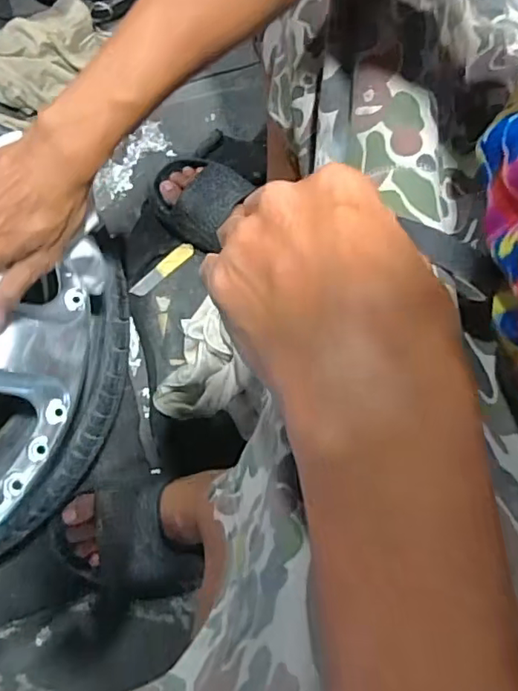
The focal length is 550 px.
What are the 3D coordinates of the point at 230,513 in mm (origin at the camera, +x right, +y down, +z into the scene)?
(-24, 110, 396)

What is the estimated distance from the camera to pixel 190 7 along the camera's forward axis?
12.34 inches

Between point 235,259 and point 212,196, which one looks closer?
point 235,259

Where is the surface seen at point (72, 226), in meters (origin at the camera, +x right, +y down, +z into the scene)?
(-0.137, -0.087, 0.377)

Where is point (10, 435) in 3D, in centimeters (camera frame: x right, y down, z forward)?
(-24.7, 8.6, 52.6)

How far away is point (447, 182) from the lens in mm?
407

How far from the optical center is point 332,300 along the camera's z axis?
18.8 cm

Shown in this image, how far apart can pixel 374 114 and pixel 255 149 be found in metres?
0.405

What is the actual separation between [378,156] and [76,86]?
206 mm

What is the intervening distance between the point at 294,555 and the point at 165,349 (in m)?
0.473

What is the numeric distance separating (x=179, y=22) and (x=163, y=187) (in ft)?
1.395

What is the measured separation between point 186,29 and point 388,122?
0.150 meters

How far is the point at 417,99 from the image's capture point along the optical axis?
389mm

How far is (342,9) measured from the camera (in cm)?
39.7

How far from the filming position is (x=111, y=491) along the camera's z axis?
61.8 cm

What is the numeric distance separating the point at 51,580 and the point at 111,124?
533 millimetres

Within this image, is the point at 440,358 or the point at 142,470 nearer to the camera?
the point at 440,358

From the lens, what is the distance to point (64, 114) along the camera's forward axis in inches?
13.02

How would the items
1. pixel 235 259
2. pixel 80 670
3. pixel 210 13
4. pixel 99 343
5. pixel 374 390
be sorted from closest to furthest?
pixel 374 390 → pixel 235 259 → pixel 210 13 → pixel 99 343 → pixel 80 670

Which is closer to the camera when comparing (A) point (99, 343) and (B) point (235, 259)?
(B) point (235, 259)

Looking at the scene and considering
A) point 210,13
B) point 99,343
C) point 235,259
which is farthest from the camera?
point 99,343

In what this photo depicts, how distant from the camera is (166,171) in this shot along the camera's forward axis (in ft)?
2.477

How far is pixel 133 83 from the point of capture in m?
0.329
